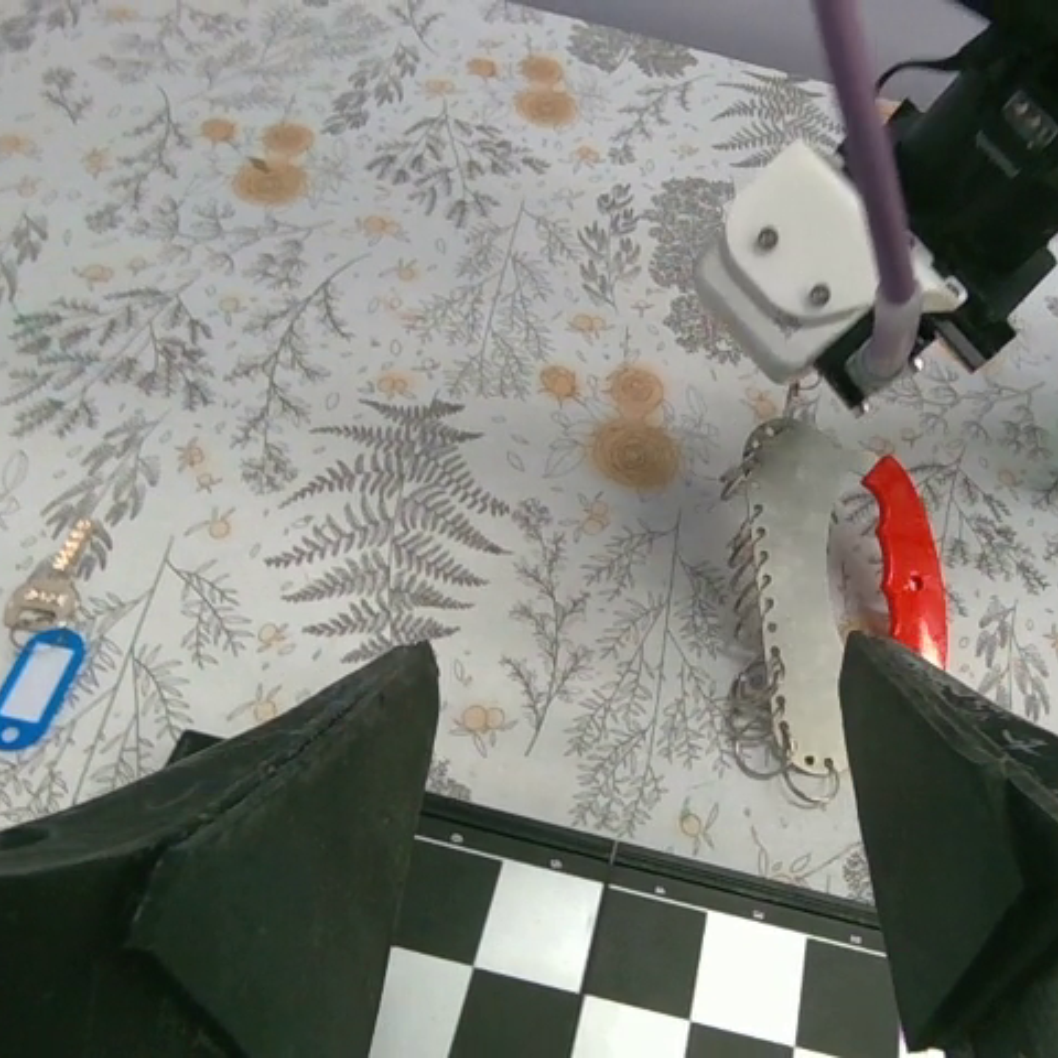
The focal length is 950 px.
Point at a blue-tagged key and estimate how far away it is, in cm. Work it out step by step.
Position in the image: (38, 682)
Edges: (3, 749), (67, 629)
Size in the image = sqrt((67 - 3)^2 + (749 - 629)^2) = 136 px
Real size ≈ 4.8 cm
Distance from the camera = focal length * real size / size in the image = 950 * 4.8 / 136 = 33.5 cm
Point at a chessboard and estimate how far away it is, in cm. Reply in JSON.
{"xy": [585, 948], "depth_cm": 31.5}
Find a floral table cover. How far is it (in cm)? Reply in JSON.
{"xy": [208, 274], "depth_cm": 48.0}
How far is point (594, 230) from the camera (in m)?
0.55
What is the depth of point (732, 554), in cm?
43.7
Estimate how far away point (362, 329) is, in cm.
47.6
